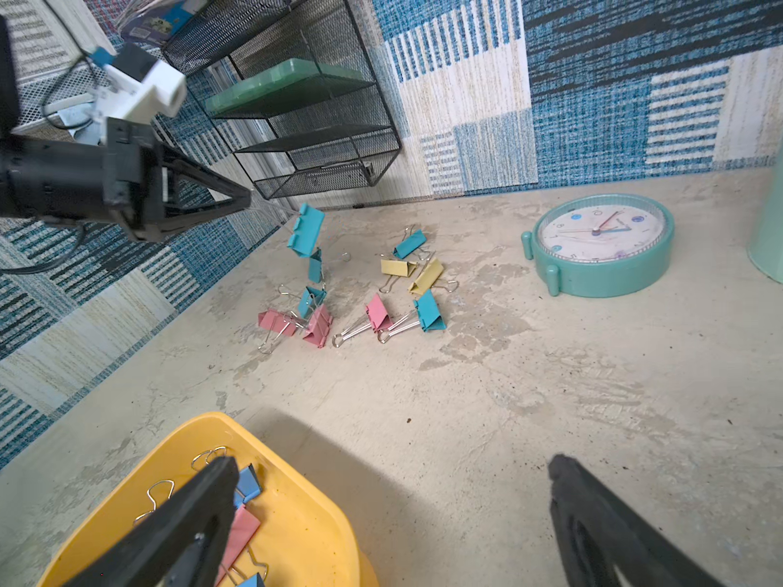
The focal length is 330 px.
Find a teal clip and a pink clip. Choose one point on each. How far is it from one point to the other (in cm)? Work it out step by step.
Teal clip: at (415, 239), depth ≈ 51.8 cm
Pink clip: at (321, 321), depth ≈ 44.0 cm
Gap in the image plane ≈ 17.3 cm
Depth gap = 51.8 - 44.0 = 7.8 cm
Total distance = sqrt(gap in the image plane^2 + depth gap^2) = sqrt(17.3^2 + 7.8^2) = 19.0 cm
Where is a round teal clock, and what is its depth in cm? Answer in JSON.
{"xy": [598, 245], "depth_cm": 33.2}
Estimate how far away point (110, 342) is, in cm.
63.9
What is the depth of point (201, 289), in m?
0.763
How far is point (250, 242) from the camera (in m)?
0.846
